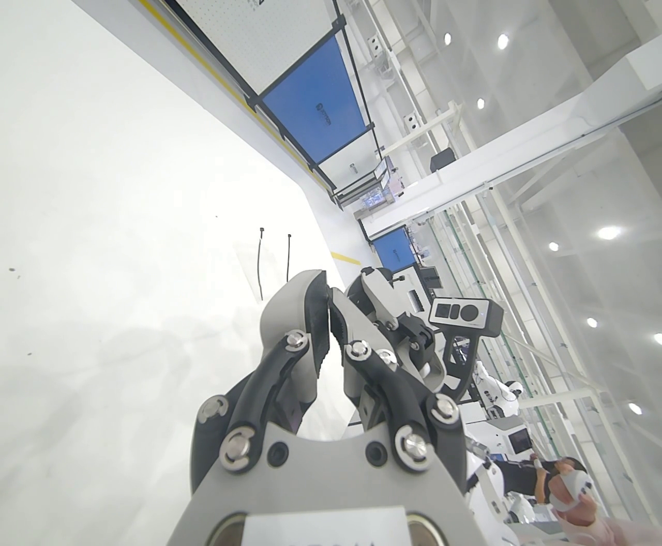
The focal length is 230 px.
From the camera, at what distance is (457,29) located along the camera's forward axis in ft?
11.048

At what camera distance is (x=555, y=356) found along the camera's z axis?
145.92 inches

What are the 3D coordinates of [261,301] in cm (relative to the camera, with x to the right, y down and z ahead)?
(-8.4, 3.6, 32.3)

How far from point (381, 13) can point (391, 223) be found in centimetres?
372.2

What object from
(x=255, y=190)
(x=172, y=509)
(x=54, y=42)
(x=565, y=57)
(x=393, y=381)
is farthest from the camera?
(x=565, y=57)

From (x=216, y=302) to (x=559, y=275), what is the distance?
191.63 inches

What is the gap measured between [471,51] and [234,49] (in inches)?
149.30

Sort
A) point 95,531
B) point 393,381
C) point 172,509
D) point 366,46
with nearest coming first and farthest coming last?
point 393,381 < point 95,531 < point 172,509 < point 366,46

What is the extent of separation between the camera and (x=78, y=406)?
13.3cm

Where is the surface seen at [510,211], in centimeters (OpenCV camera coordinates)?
(308.1, -105.5, 376.4)

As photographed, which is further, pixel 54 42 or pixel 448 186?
pixel 448 186

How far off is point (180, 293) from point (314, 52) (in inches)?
78.90

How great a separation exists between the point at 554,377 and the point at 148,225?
5.774 meters

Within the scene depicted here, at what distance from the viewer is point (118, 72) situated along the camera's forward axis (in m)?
0.240

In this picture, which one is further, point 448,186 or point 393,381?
point 448,186

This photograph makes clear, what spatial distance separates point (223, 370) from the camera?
0.748ft

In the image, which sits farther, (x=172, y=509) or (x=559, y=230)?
(x=559, y=230)

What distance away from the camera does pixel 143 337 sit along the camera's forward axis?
17.6 cm

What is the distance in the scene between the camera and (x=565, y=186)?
298.2 cm

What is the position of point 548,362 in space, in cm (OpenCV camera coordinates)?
(374.9, 143.5, 379.6)

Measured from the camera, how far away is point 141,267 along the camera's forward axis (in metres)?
0.193

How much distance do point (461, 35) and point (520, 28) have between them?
3.050 ft

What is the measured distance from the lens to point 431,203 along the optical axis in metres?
3.145
